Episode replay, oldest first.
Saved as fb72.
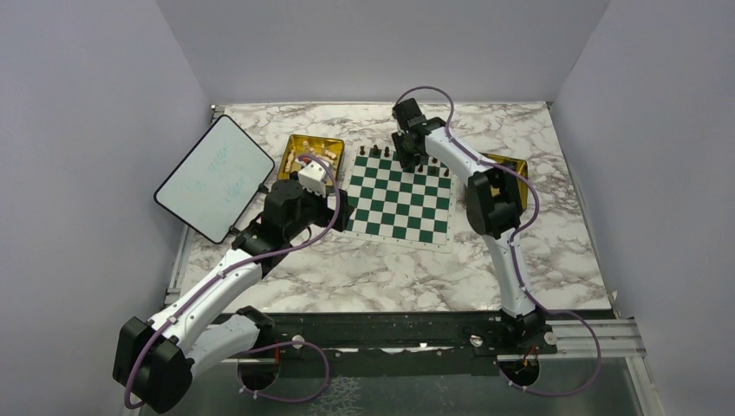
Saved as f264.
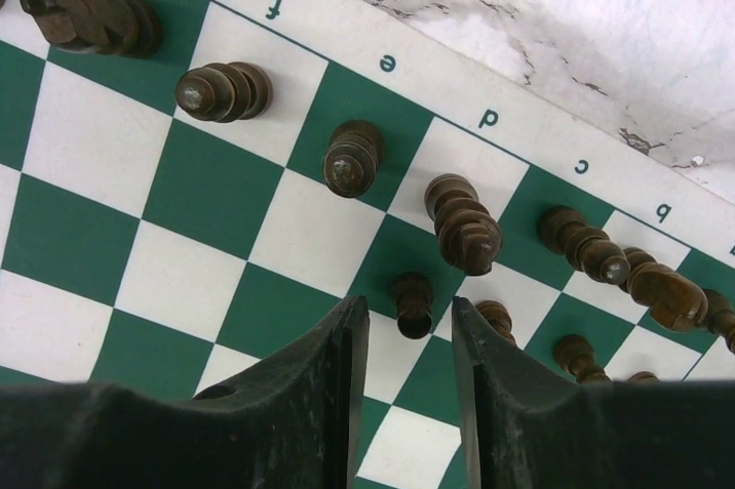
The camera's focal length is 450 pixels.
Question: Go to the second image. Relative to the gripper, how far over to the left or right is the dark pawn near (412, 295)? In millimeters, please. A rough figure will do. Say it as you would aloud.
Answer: one millimetre right

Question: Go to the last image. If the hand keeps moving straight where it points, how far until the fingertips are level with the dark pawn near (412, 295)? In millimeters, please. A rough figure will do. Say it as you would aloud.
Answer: six millimetres

